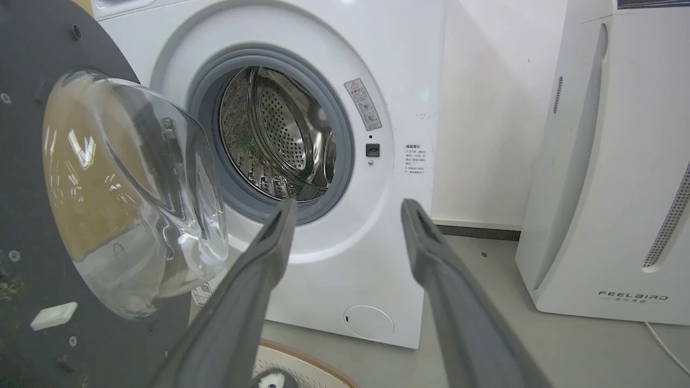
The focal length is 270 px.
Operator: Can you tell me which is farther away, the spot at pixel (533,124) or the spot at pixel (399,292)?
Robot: The spot at pixel (533,124) is the farther one.
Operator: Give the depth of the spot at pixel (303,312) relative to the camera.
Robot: About 25 inches from the camera.
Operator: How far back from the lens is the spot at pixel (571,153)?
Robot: About 21 inches.
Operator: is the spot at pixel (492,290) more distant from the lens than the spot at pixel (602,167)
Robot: Yes
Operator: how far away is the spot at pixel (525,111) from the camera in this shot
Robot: Around 30 inches.
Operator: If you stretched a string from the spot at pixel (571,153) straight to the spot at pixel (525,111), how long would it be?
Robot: It comes to 12 inches.
